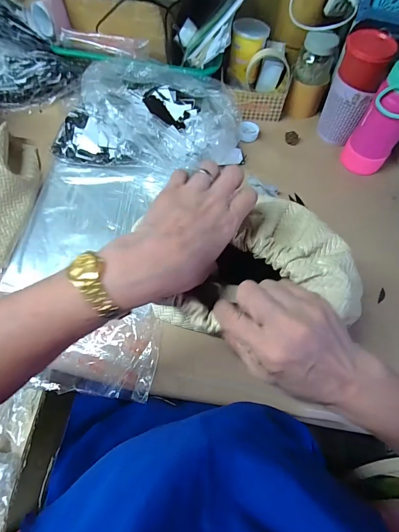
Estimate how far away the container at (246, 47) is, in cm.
62.6
